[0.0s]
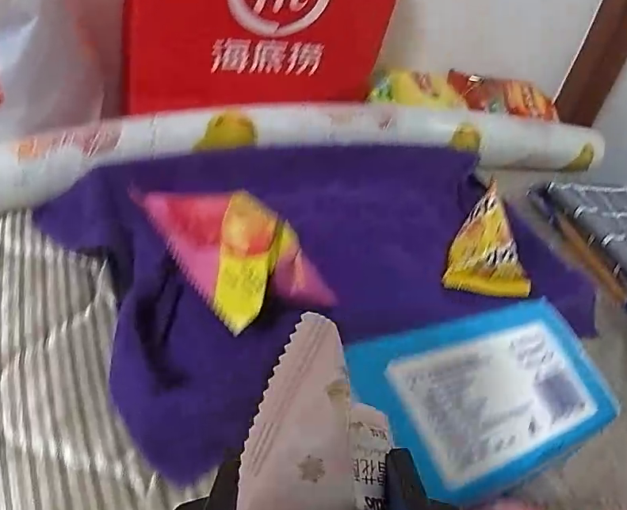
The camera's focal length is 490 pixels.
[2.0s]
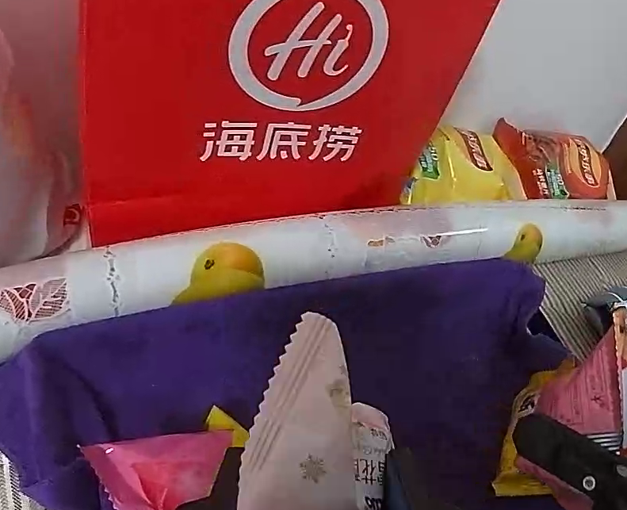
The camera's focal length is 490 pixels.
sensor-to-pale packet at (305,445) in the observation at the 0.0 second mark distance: 9.6 centimetres.
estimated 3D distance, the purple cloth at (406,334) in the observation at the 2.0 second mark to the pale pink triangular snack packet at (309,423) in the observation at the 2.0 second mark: 22.6 centimetres.
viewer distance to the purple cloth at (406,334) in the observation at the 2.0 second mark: 31.6 centimetres.
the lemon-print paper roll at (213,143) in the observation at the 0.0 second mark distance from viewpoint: 36.3 centimetres.
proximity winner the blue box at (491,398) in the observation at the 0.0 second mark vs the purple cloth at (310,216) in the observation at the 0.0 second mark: The blue box.
